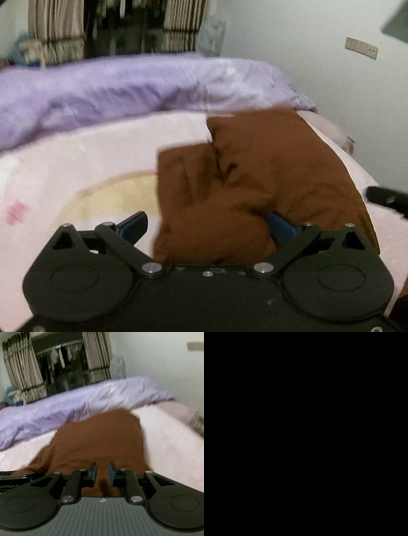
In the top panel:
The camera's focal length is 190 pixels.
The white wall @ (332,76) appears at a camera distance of 103 cm.
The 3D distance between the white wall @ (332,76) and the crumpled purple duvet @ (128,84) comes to 128 cm.
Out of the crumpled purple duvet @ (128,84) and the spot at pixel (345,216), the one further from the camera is the crumpled purple duvet @ (128,84).
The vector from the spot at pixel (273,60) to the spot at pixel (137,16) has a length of 240 cm.
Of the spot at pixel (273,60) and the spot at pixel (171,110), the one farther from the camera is the spot at pixel (273,60).
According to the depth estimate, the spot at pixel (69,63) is 149 cm from the camera.
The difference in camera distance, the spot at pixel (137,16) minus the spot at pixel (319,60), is 114 cm.
